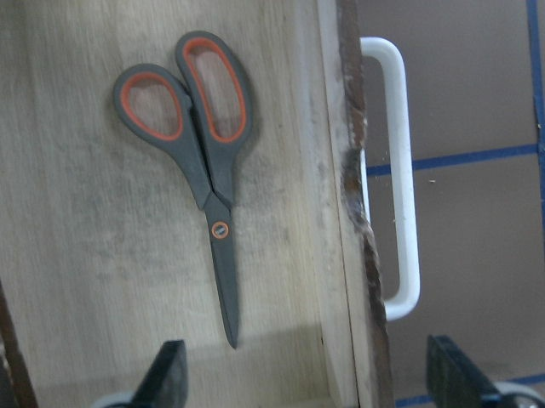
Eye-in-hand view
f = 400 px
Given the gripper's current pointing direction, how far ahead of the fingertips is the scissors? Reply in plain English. About 92 mm, forward only.
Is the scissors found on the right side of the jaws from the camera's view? no
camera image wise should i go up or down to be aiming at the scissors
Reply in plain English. Nudge it up.
